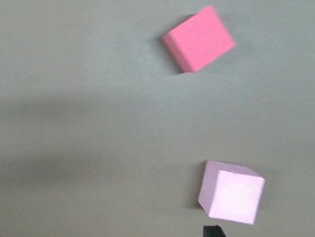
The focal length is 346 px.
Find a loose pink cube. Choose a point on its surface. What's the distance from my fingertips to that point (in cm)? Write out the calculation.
Where the fingertips would meet: pixel (102, 231), depth ≈ 16.4 cm
Loose pink cube: pixel (231, 193), depth ≈ 43.6 cm
Ahead = object depth - fingertip depth = 43.6 - 16.4 = 27.2 cm
Right of the fingertips ≈ 14.5 cm
Down from the fingertips ≈ 5.1 cm
Distance = sqrt(ahead^2 + right^2 + down^2) = sqrt(27.2^2 + 14.5^2 + 5.1^2) = 31.2 cm
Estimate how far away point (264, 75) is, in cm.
48.3
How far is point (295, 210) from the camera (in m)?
0.503
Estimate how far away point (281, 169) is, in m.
0.497
